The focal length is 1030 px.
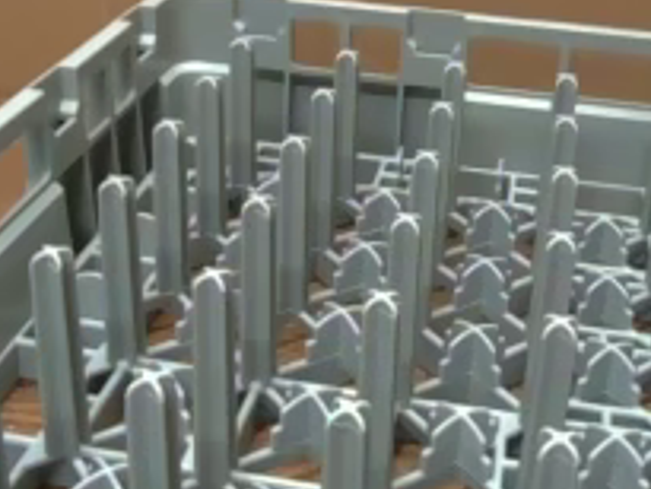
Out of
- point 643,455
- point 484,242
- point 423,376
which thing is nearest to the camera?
point 643,455

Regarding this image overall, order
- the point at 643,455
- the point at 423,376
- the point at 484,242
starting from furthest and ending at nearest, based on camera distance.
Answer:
the point at 484,242, the point at 423,376, the point at 643,455

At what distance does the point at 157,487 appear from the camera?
0.939ft

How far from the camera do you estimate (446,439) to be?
356 millimetres

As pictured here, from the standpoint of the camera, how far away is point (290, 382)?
398mm

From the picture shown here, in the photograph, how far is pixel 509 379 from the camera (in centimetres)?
40.3

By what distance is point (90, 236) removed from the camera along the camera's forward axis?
0.47 metres

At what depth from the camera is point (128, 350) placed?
406mm

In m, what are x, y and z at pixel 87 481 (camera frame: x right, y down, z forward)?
(-0.073, 0.072, 0.329)

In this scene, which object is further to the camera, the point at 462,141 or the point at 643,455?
the point at 462,141

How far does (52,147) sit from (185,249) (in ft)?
0.24

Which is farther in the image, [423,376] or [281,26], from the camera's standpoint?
[281,26]

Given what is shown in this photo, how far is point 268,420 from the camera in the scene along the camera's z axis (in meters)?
0.39

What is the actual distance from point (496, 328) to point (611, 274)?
0.06 meters

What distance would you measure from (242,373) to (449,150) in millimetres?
170

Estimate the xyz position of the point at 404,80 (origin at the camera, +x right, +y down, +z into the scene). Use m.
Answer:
(0.041, -0.084, 0.523)

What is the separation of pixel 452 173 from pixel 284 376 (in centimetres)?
15.7

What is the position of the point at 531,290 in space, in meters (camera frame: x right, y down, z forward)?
(0.088, 0.019, 0.437)

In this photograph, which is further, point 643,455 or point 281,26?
point 281,26

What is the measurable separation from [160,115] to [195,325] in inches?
9.30

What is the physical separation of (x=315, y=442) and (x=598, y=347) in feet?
0.40

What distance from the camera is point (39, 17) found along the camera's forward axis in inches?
25.55

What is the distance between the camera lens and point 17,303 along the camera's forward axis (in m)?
0.41
